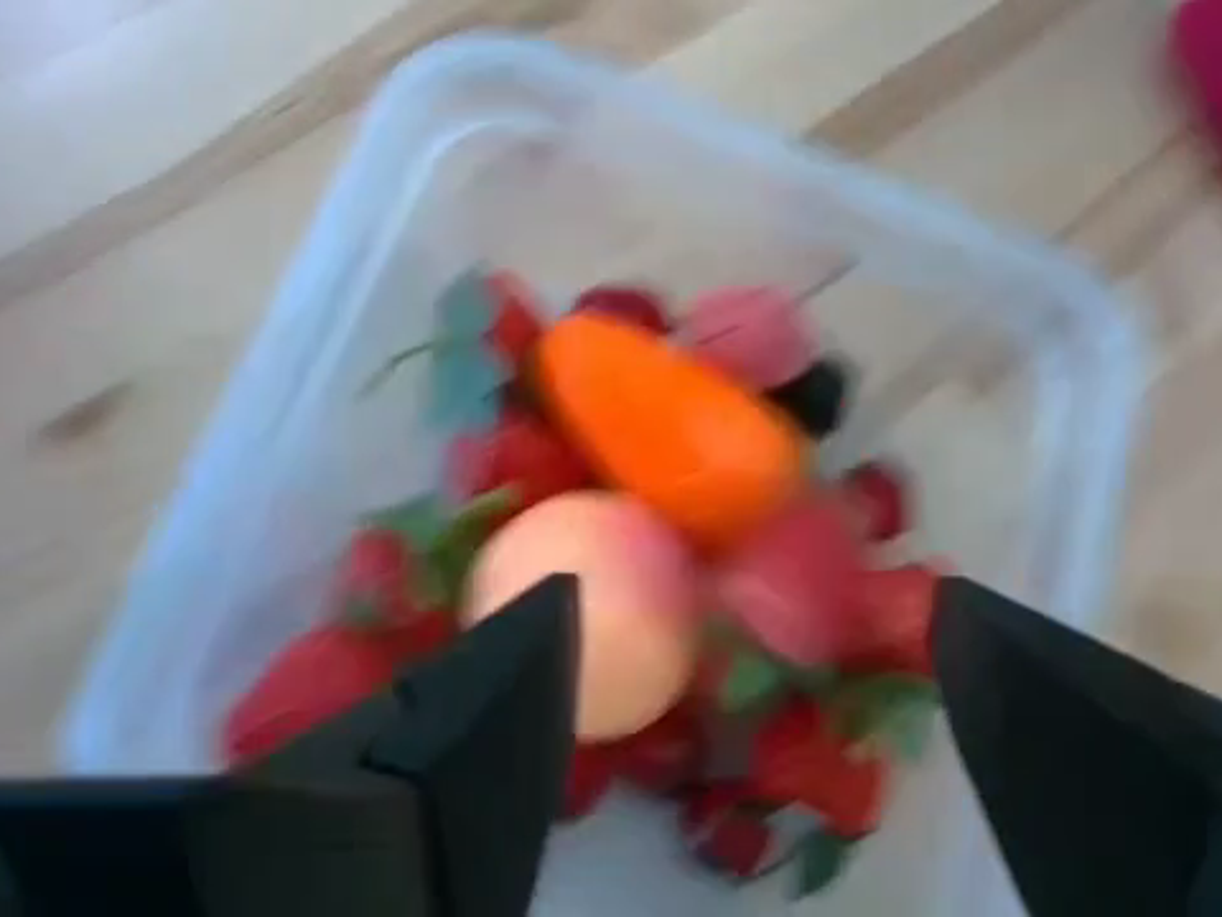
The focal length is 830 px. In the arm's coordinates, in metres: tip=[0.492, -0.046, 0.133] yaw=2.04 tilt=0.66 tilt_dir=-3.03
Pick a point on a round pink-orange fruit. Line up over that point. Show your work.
Round pink-orange fruit: at (602, 599)
Going straight down, the gripper lands at: (627, 644)
Offset right in the image: about -0.007 m
Offset up in the image: about 0.010 m
Image right, in the arm's axes = (cos(yaw), sin(yaw)) = (cos(2.04), sin(2.04)) = (-0.452, 0.892)
Image up, in the arm's axes = (-sin(yaw), cos(yaw)) = (-0.892, -0.452)
Move = offset right * image right + offset up * image up = -0.007 * (-0.452, 0.892) + 0.010 * (-0.892, -0.452) = (-0.006, -0.011) m
Target = tip + move = (0.492, -0.046) + (-0.006, -0.011) = (0.486, -0.057) m
Length of the move = sqrt((-0.006)^2 + (-0.011)^2) = 0.013 m
Already lined up (within 0.02 m)? 0.013 < 0.02, so yes
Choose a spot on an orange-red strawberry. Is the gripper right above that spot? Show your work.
Orange-red strawberry: at (530, 459)
Going straight down, the gripper lands at: (627, 644)
Offset right in the image: about -0.024 m
Offset up in the image: about 0.047 m
Image right, in the arm's axes = (cos(yaw), sin(yaw)) = (cos(2.04), sin(2.04)) = (-0.452, 0.892)
Image up, in the arm's axes = (-sin(yaw), cos(yaw)) = (-0.892, -0.452)
Move = offset right * image right + offset up * image up = -0.024 * (-0.452, 0.892) + 0.047 * (-0.892, -0.452) = (-0.031, -0.043) m
Target = tip + move = (0.492, -0.046) + (-0.031, -0.043) = (0.461, -0.089) m
Length of the move = sqrt((-0.031)^2 + (-0.043)^2) = 0.053 m
Lined up (within 0.02 m)? 0.053 >= 0.02, so no
